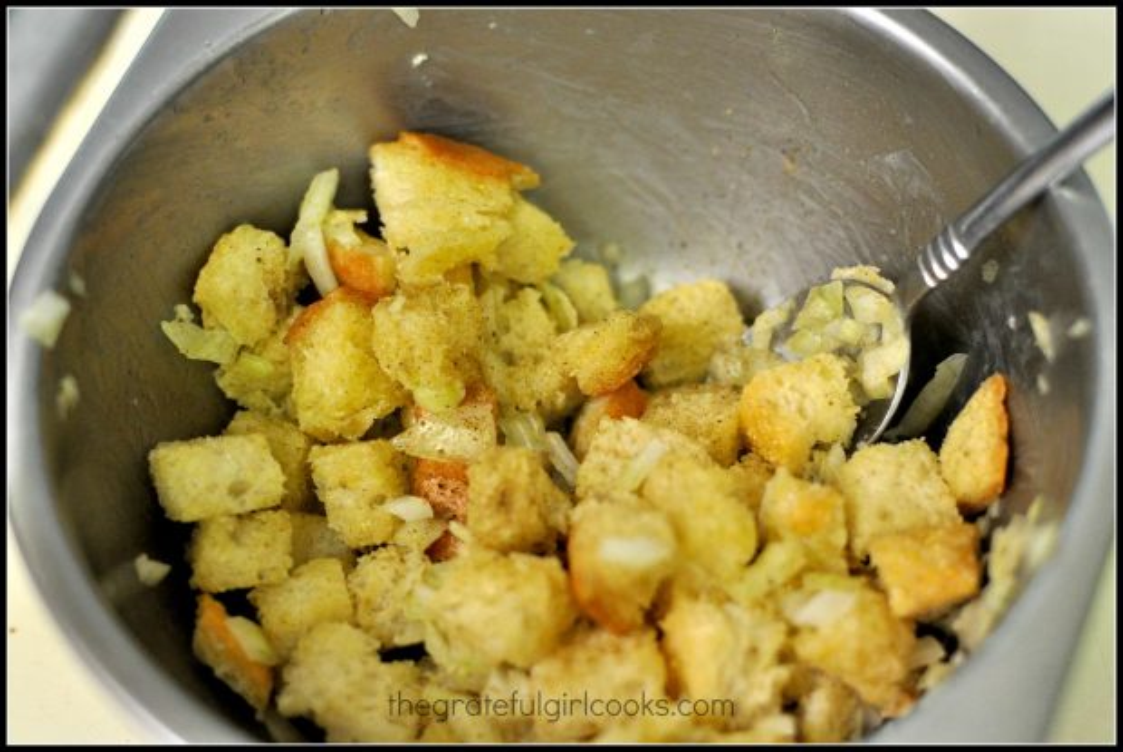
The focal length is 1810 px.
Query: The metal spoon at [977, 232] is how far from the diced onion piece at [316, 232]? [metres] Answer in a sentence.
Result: The distance from the diced onion piece at [316, 232] to the metal spoon at [977, 232] is 0.112 m.
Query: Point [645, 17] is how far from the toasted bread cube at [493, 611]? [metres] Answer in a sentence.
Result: The distance from the toasted bread cube at [493, 611] to point [645, 17] is 0.109 m.
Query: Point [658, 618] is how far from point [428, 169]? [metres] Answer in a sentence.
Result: The distance from point [428, 169] to point [658, 618] is 0.093 m.
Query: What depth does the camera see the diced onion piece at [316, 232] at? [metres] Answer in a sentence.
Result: The diced onion piece at [316, 232] sits 0.315 m from the camera.
